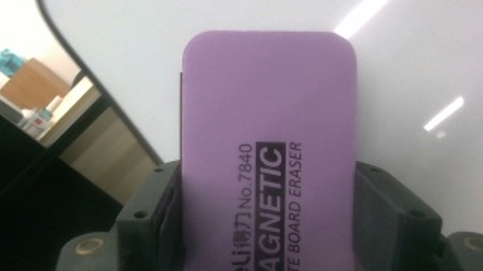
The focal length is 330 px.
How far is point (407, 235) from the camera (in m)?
0.068
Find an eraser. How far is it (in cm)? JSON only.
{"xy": [270, 82], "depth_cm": 9.0}
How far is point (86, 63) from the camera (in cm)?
14.0
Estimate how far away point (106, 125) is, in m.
1.415
